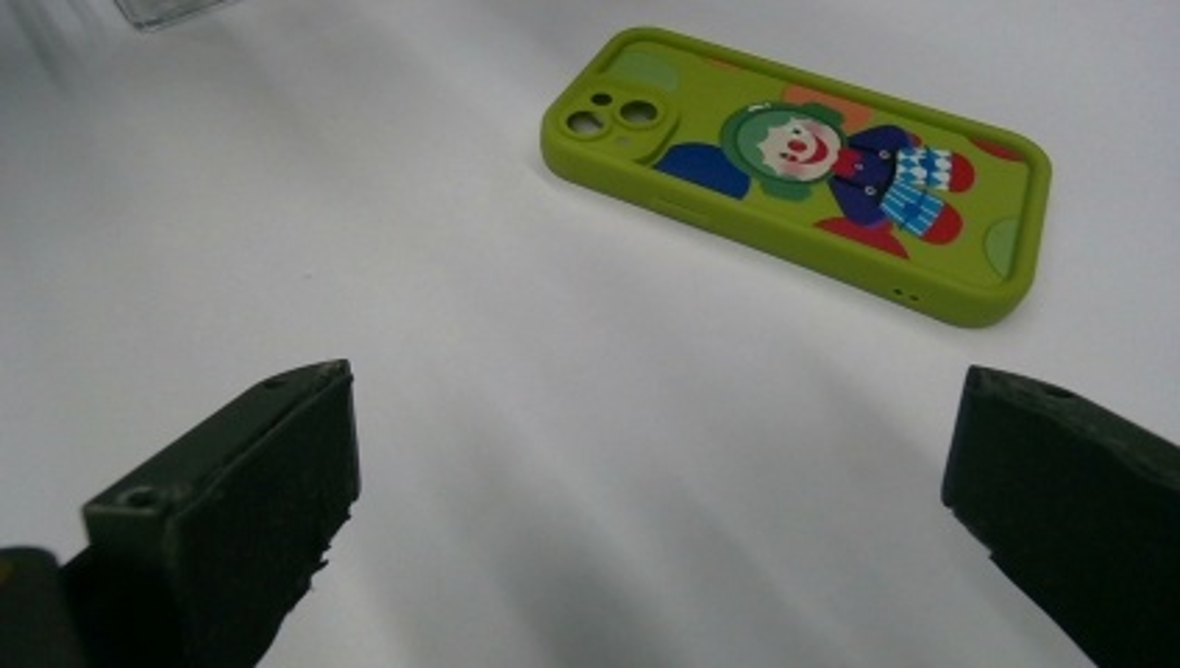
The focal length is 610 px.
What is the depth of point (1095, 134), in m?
0.206
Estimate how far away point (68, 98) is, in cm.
22.7
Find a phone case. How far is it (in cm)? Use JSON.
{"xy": [869, 187], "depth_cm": 18.2}
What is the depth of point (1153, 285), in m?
0.173
